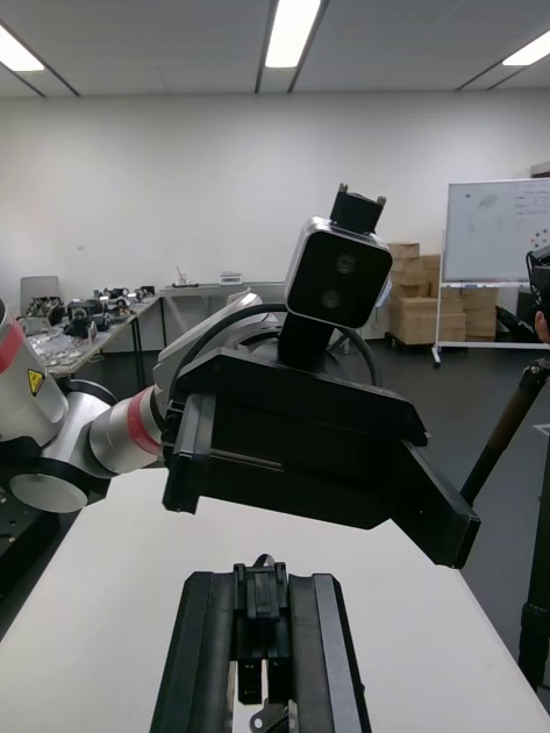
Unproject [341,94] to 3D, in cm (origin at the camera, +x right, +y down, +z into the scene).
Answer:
(66.0, -270.9, 452.6)

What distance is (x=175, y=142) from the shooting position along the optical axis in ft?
14.765

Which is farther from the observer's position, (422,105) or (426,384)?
(422,105)

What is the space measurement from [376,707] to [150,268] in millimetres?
4674

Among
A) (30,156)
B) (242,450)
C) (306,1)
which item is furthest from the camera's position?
(30,156)

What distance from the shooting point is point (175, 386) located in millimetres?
195

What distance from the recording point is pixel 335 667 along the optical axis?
0.235ft

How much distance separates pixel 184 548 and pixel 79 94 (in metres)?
4.878

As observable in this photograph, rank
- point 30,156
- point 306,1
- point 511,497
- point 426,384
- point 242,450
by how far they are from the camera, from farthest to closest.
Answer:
point 30,156, point 426,384, point 306,1, point 511,497, point 242,450

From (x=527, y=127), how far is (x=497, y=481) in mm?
4054

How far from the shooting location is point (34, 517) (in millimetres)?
1884

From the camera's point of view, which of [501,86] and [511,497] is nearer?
[511,497]

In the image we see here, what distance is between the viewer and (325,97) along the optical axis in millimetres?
4519

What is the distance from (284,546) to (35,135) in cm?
497.0

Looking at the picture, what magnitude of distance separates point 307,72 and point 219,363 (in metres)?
4.707

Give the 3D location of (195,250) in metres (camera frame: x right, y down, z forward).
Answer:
(-0.827, -1.210, 4.765)

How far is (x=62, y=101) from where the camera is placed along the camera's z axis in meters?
4.328

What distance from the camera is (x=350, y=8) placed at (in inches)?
122.01

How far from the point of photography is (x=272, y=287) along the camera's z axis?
15.978ft

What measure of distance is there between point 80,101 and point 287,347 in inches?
203.95

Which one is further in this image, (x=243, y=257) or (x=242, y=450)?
(x=243, y=257)

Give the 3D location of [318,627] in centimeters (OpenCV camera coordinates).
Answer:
(0.7, 4.6, 7.9)

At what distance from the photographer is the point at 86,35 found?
127.92 inches
